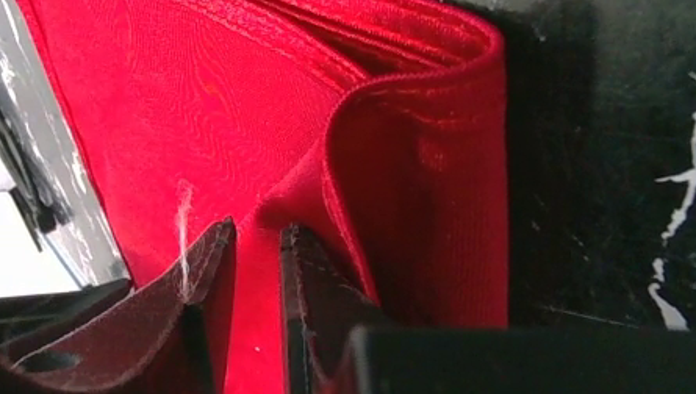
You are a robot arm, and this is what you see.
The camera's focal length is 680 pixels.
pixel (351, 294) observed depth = 3.9 inches.
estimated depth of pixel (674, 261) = 3.1 inches.
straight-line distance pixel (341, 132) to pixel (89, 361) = 1.7 inches.
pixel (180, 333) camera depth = 3.6 inches.
